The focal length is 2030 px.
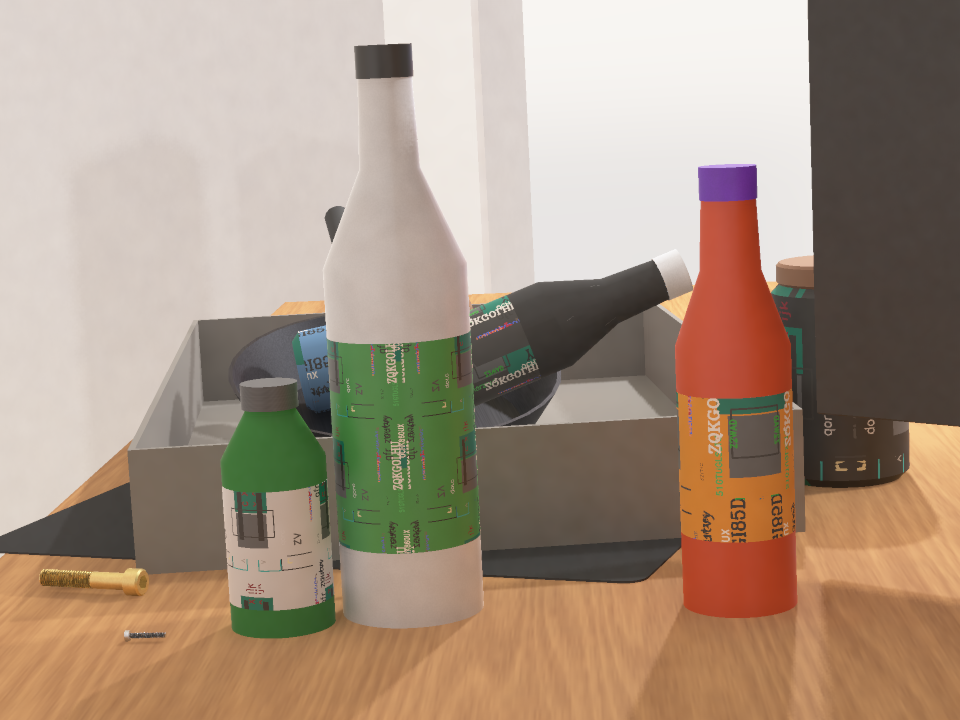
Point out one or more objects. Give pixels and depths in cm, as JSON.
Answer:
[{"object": "bolt", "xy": [143, 635], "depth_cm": 105.9}]

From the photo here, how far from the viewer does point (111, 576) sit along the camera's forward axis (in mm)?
1152

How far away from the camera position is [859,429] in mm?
1326

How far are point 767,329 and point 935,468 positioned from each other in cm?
39.5

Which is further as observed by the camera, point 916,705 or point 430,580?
point 430,580

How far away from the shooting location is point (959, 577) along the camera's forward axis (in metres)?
1.106

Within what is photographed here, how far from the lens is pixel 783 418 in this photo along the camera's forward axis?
41.08 inches

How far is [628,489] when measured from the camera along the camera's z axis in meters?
1.213

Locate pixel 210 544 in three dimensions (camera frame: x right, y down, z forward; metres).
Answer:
(-0.159, 0.109, 1.199)

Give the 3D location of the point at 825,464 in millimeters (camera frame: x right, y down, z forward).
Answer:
(226, 68, 1333)

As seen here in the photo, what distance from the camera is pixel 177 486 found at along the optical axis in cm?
119.3

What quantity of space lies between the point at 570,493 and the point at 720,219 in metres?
0.242

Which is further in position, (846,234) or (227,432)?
(227,432)

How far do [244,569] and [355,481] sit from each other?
7.3cm

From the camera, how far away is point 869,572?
1126 mm

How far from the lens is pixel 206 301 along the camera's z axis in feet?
16.308

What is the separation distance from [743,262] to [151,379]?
3.871 m
